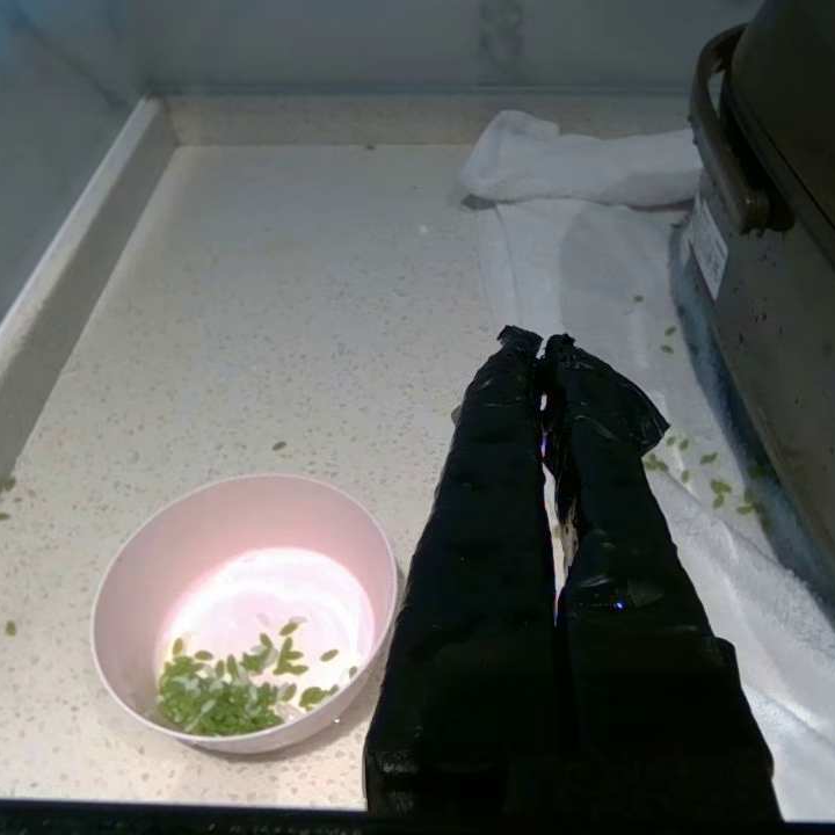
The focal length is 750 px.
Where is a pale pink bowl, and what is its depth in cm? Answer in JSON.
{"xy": [261, 552], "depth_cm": 35.2}
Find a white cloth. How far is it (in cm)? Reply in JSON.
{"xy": [581, 256], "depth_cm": 51.6}
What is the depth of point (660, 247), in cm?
52.1
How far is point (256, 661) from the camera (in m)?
0.322
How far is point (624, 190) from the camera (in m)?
0.555
